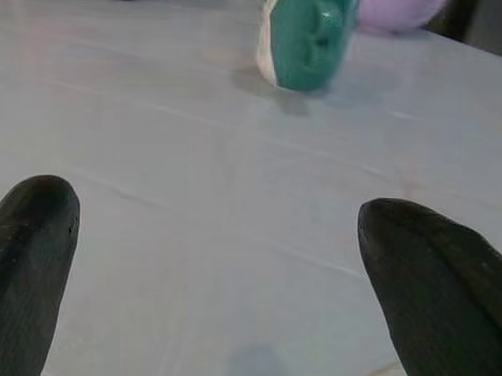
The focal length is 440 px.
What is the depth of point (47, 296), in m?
0.08
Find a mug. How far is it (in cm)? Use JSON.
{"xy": [307, 28], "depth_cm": 34.4}
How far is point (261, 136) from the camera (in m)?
0.32
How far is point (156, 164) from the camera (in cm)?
28.4
